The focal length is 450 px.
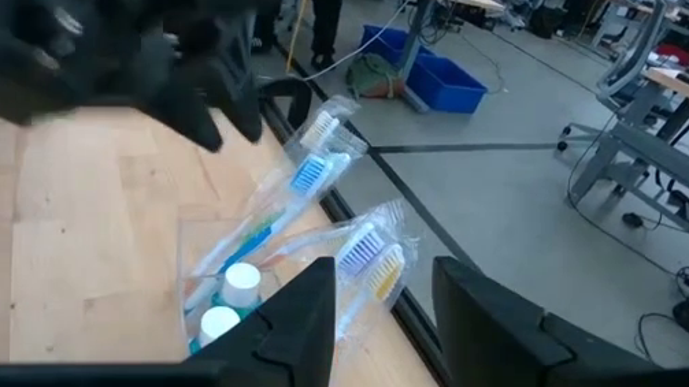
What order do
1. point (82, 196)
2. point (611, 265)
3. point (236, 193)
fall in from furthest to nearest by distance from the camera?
point (611, 265) > point (236, 193) > point (82, 196)

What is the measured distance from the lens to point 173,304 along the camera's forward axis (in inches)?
14.41

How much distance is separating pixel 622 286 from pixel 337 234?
7.369 ft

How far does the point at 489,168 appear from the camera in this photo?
2.63 metres

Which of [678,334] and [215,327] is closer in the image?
[215,327]

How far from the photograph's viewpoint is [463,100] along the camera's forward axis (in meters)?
3.16

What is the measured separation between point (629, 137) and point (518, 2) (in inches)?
148.38

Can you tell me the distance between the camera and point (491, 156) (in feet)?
9.11

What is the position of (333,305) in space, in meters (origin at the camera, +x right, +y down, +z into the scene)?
(-0.002, 0.024, 0.094)

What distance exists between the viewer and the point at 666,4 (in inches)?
105.52

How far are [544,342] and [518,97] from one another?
4.15 meters

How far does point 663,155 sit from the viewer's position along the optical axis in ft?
7.13

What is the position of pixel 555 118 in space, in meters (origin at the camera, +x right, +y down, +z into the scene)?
(1.759, -0.628, 3.700)

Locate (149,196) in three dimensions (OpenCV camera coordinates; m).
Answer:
(-0.203, 0.003, 0.457)

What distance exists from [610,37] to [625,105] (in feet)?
13.64

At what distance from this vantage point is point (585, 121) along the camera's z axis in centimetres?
388.3

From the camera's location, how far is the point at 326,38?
2.93 meters

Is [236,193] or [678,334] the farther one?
[678,334]

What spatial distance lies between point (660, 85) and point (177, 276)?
2602 mm

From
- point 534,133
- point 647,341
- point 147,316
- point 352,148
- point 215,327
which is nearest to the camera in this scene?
point 215,327

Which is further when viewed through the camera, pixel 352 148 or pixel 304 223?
pixel 304 223

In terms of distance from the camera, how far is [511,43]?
5.31 meters

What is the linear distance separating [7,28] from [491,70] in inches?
178.83
